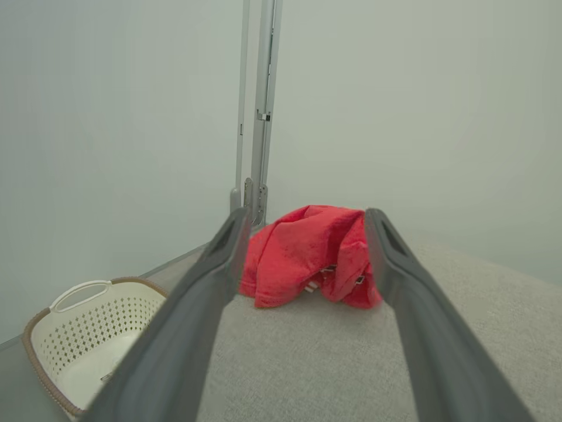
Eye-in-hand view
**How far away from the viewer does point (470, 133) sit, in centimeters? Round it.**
68 centimeters.

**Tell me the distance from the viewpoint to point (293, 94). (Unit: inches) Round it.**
37 inches.

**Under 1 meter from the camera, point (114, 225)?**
Yes.

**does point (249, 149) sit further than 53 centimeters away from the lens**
Yes.

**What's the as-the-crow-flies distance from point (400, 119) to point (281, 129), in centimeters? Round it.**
40 centimeters.

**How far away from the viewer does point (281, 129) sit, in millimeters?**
996 millimeters.

